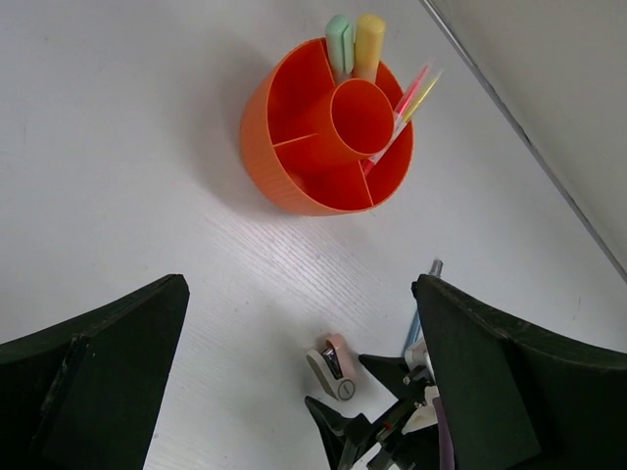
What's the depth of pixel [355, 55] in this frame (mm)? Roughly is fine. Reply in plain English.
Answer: Depth: 323 millimetres.
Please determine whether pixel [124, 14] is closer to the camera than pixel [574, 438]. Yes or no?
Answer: No
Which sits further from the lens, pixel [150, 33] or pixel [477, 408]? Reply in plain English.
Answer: pixel [150, 33]
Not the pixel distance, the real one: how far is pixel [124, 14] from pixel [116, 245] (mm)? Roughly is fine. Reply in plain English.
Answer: About 201 millimetres.
